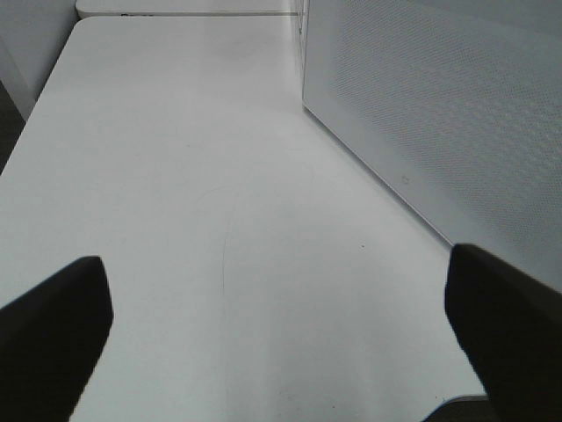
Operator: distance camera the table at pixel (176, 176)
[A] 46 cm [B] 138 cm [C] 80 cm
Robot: A
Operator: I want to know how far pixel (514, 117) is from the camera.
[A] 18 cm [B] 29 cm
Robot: B
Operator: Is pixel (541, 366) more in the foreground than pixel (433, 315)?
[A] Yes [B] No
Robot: A
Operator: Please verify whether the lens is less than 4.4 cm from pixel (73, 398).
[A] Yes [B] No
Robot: B
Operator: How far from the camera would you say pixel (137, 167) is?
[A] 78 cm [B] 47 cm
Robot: B
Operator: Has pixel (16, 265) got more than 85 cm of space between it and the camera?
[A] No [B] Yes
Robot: A
